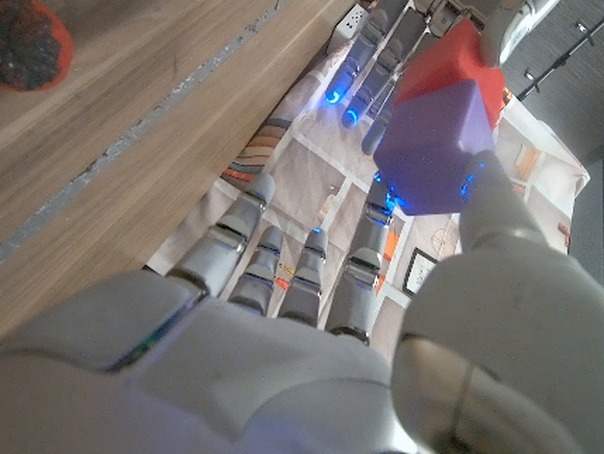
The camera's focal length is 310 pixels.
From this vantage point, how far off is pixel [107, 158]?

30.2 centimeters

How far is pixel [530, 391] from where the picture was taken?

4.2 centimeters

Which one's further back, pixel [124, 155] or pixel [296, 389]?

Pixel [124, 155]

